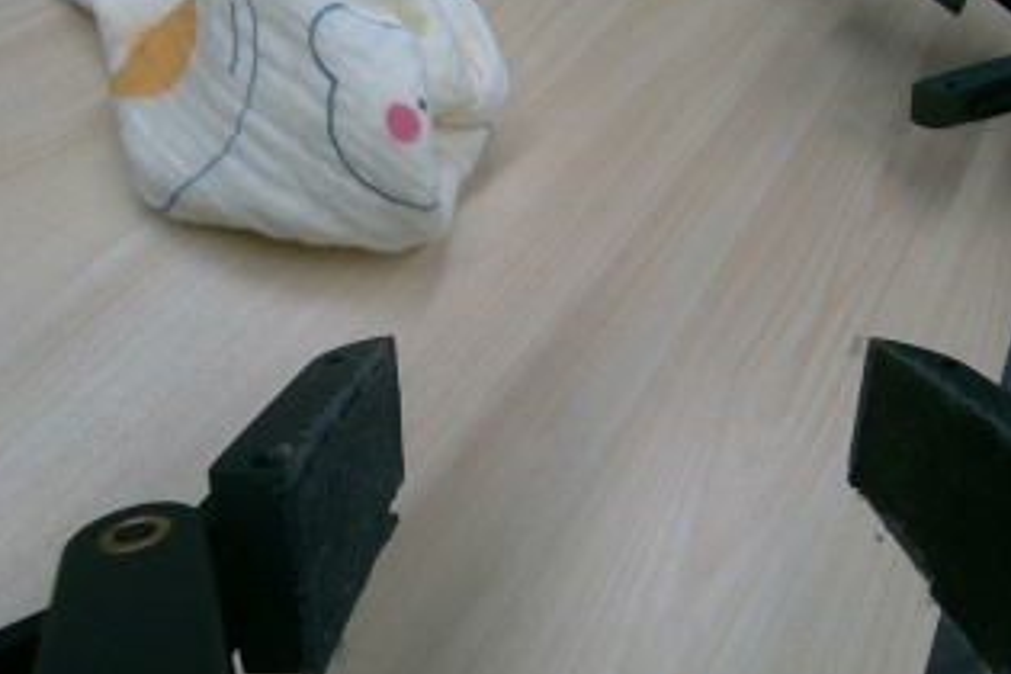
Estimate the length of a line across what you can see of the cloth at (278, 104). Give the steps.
Real span ≈ 9.5 cm
Edges: (110, 104), (502, 104)
Span in pixels = 502 - 110 = 392 px
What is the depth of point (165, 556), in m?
0.062
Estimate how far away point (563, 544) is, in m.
0.169
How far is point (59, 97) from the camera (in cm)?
17.3
